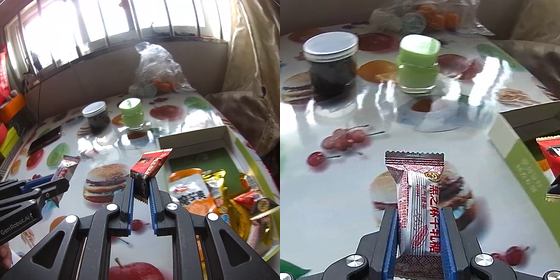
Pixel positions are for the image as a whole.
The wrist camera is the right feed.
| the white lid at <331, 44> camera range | 26.1 centimeters |
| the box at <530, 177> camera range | 21.7 centimeters |
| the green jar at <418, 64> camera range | 27.3 centimeters |
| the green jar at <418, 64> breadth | 5.0 centimeters |
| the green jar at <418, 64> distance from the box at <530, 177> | 18.0 centimeters |
